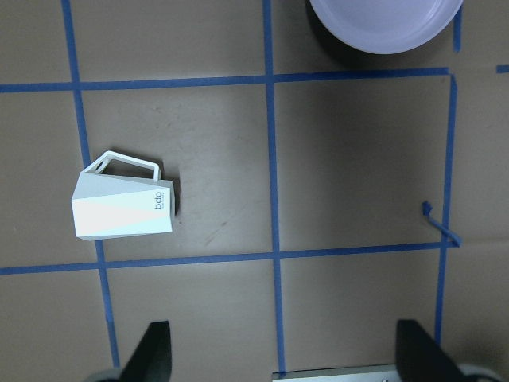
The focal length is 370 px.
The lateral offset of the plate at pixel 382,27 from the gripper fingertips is 0.142 meters to the right.
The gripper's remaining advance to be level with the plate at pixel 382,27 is 0.327 meters.
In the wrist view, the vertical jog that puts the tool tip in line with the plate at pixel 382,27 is 0.228 meters up.
